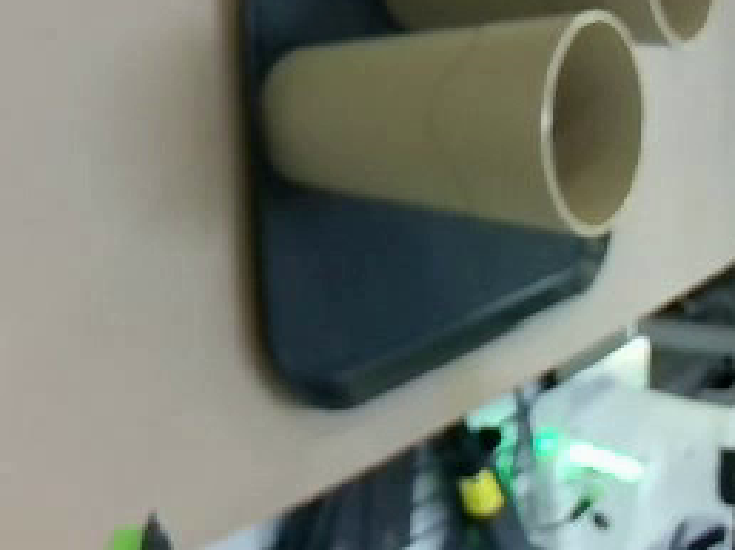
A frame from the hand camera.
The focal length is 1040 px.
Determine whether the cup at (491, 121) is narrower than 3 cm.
No.
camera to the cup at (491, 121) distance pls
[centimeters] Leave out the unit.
37.9
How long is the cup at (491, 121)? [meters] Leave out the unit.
0.163
